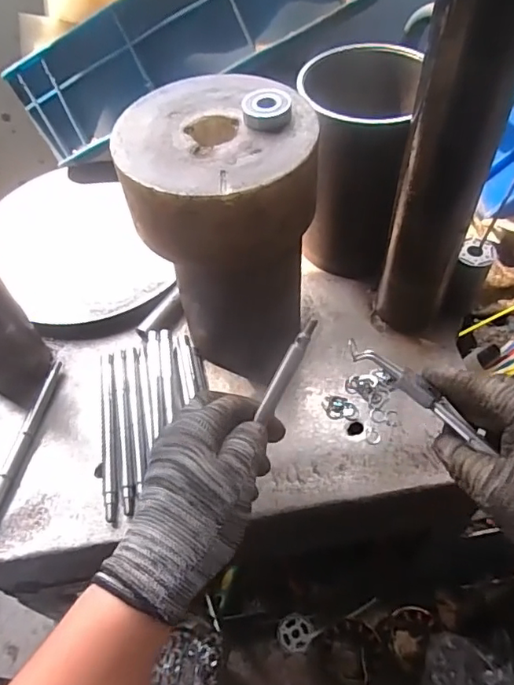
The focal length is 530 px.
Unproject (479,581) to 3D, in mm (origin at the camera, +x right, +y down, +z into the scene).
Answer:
(325, 350, 778)

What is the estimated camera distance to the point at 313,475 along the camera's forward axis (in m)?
0.45

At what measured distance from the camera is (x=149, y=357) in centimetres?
50.9

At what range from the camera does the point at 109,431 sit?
1.559ft

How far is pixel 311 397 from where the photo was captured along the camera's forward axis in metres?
0.49

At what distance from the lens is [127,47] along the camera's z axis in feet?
1.90

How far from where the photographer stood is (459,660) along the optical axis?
0.67m

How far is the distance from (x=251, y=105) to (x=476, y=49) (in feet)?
0.48

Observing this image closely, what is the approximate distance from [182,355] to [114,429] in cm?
9.3

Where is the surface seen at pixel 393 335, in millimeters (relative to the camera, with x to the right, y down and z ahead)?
(136, -7, 529)

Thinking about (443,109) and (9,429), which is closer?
(443,109)

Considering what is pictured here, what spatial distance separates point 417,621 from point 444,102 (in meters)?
0.68

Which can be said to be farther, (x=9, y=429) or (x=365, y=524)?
(x=365, y=524)

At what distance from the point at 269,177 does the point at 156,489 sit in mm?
209

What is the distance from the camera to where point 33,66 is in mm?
598

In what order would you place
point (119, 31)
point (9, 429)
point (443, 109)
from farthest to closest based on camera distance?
1. point (119, 31)
2. point (9, 429)
3. point (443, 109)

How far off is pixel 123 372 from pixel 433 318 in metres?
0.31

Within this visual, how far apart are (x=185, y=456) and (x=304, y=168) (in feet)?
0.67

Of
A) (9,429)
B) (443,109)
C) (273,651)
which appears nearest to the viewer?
(443,109)

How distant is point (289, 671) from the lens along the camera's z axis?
732mm

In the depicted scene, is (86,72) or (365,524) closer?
(86,72)

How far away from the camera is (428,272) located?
18.81 inches

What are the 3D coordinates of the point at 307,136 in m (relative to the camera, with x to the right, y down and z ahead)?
(0.035, -0.142, 0.366)
